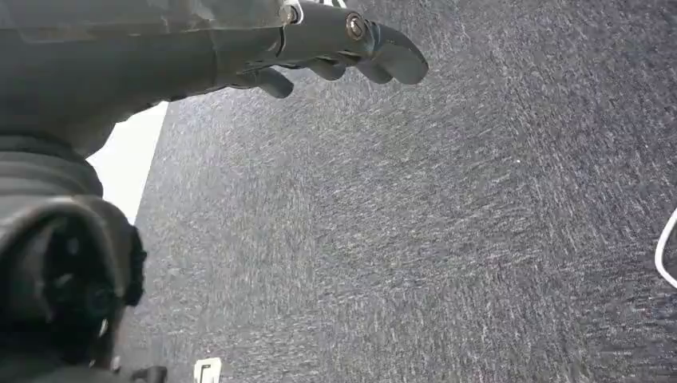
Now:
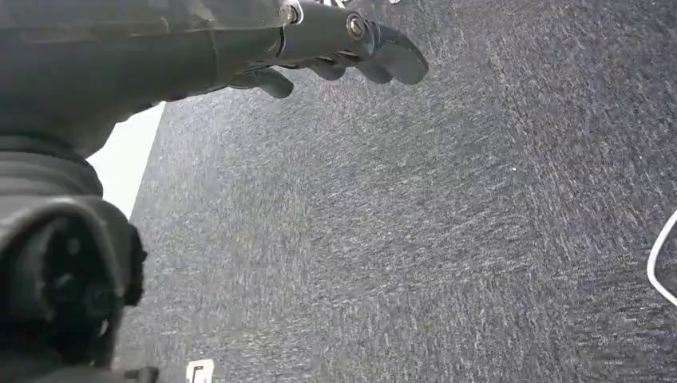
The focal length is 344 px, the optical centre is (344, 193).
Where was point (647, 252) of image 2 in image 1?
[655, 241]
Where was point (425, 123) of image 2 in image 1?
[428, 117]
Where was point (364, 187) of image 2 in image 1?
[367, 183]
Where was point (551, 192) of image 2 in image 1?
[556, 184]
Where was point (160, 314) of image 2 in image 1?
[166, 314]
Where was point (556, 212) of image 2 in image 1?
[561, 204]
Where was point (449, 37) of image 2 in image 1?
[450, 31]
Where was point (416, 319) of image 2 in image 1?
[422, 314]
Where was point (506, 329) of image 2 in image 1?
[513, 322]
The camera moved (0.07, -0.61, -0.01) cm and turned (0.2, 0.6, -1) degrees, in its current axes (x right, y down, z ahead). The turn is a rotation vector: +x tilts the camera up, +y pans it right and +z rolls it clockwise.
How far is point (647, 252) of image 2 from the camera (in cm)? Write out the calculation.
Match in image 1: (655, 241)
Lens distortion: small
Corrected for the turn = (655, 241) rotated by (-0.2, -0.6, 1) degrees = (648, 247)
Parallax in y = 247 − 252 = -5 px, too small to triangulate
Depth ≈ 45.5 cm
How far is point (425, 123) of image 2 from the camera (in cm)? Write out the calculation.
Match in image 1: (428, 117)
Lens distortion: small
Corrected for the turn = (428, 117) rotated by (-0.2, -0.6, 1) degrees = (425, 120)
Parallax in y = 120 − 123 = -3 px, too small to triangulate
Depth ≈ 75.1 cm
